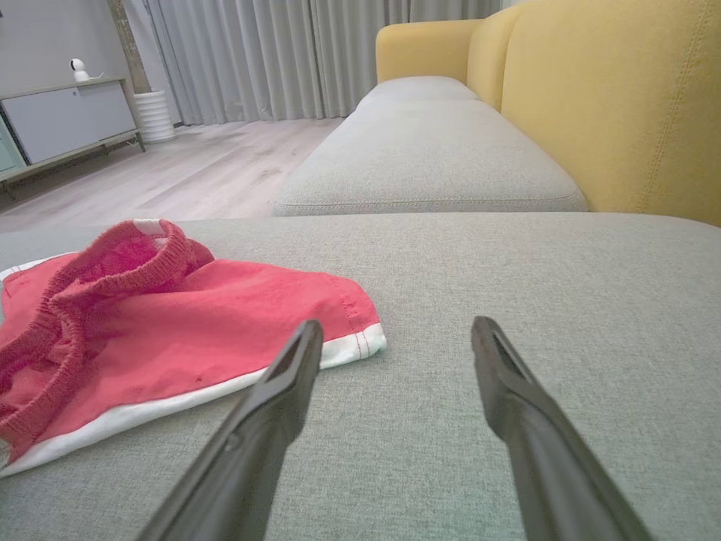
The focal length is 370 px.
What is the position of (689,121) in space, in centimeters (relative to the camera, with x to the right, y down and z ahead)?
(41.9, -19.3, 44.2)

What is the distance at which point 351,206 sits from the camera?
0.617 meters

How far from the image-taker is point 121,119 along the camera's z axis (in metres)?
2.712

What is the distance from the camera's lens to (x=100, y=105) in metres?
2.532

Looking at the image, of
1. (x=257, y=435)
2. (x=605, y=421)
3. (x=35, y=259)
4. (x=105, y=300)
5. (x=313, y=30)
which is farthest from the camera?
(x=313, y=30)

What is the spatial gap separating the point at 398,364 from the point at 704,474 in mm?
159

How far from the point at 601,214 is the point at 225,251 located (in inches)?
16.63

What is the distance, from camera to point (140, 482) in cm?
17.9

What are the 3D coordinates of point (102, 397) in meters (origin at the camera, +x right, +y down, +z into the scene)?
(-0.140, 0.069, 0.204)

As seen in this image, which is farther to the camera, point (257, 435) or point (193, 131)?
point (193, 131)

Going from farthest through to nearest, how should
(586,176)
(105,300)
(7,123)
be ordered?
(7,123) → (586,176) → (105,300)

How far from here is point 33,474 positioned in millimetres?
189

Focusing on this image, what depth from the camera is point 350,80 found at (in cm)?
354.8

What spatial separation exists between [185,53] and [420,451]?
14.331 ft

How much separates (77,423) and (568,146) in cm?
84.5

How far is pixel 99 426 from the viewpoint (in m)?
0.201

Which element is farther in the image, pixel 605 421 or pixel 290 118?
pixel 290 118

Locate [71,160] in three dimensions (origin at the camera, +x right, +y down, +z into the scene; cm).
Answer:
(-200.0, -76.0, 273.9)

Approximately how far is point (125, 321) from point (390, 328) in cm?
16.9

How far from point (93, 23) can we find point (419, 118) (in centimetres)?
310.9

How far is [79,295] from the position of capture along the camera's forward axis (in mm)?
240

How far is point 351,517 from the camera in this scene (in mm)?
154
